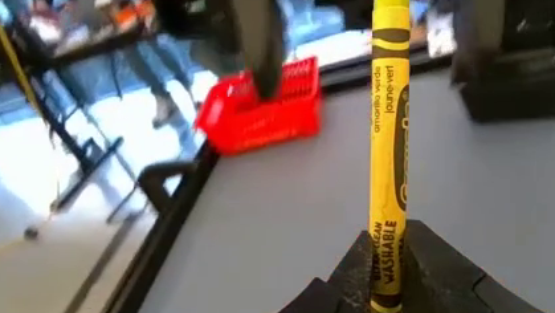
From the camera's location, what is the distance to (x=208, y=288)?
36.7 cm

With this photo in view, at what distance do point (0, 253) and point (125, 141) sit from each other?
3.175 ft

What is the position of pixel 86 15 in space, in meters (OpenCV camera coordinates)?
(-0.919, -0.686, 2.223)

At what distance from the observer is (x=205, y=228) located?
438mm

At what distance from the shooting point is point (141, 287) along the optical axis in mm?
391

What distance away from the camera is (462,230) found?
31.0cm

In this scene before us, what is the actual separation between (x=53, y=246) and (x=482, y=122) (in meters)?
2.345

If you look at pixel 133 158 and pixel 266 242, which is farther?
pixel 133 158

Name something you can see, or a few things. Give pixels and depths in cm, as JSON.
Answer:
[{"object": "yellow crayon", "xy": [387, 166], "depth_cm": 8.7}]

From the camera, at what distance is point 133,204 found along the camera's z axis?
2.320 m

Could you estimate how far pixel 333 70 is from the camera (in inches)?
23.73

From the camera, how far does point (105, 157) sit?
2.952 metres

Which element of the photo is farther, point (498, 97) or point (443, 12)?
point (443, 12)

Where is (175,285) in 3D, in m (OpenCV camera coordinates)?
(-0.088, 0.114, 0.386)

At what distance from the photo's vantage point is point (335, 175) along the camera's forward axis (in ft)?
1.407

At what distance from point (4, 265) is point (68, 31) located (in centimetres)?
123.0

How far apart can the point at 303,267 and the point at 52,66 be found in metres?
2.053
